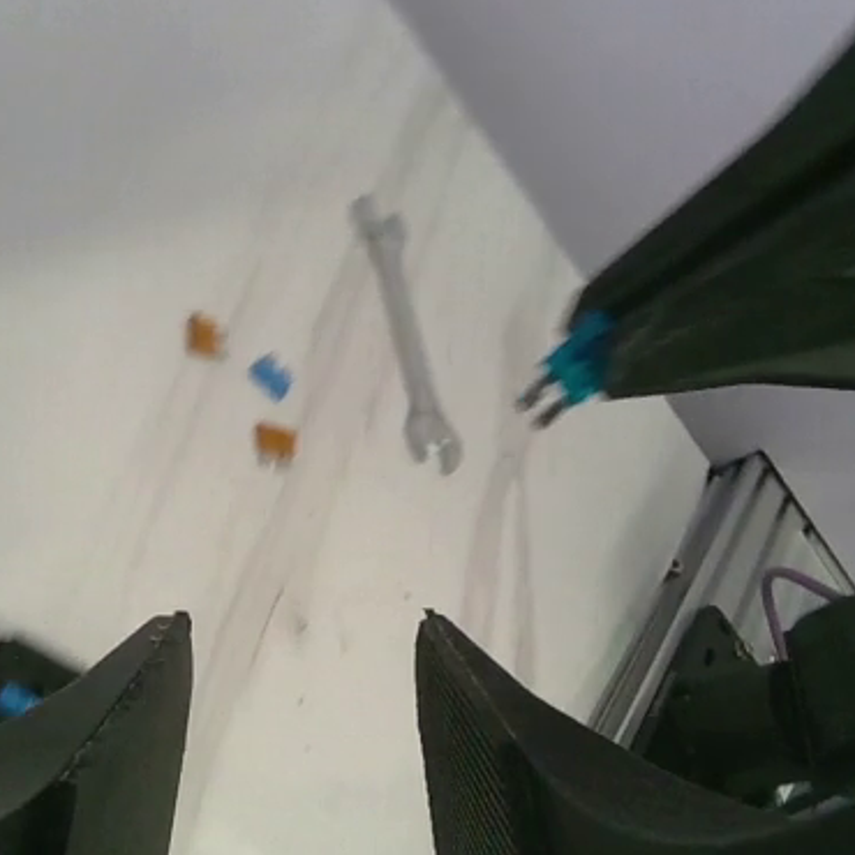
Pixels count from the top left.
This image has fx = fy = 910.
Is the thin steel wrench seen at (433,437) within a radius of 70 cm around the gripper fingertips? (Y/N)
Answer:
Y
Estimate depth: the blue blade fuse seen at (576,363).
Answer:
The distance from the camera to the blue blade fuse seen at (576,363) is 14.7 cm.
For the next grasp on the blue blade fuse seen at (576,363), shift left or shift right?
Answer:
From the hand's current position, the blue blade fuse seen at (576,363) is to the right.
